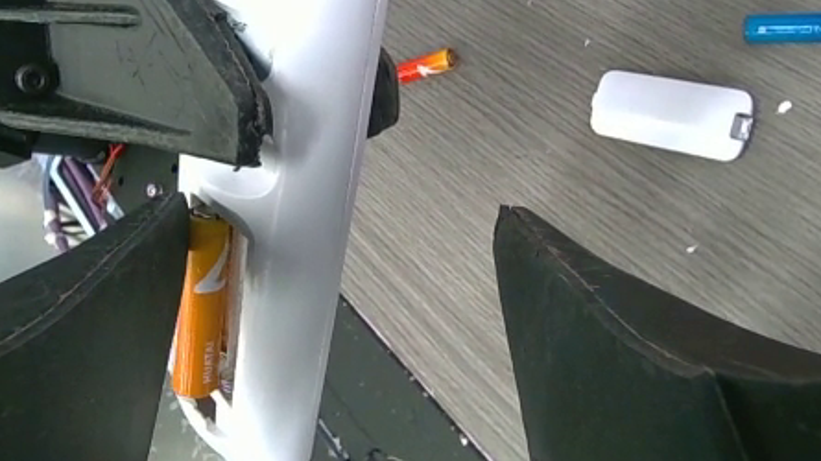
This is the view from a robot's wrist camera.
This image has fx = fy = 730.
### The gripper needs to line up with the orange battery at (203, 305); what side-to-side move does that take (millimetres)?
left 29 millimetres

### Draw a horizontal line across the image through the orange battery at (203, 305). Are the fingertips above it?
yes

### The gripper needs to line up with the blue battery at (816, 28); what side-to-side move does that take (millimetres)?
right 162 millimetres

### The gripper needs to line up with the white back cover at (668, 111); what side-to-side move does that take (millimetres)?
right 124 millimetres

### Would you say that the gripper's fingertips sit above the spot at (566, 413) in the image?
yes

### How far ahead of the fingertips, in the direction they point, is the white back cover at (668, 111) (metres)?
about 0.102 metres

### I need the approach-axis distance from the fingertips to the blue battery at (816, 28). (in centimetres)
about 10.4 centimetres

